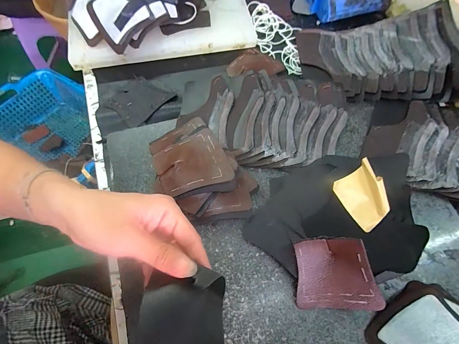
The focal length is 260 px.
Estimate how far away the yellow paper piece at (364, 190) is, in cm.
27.6
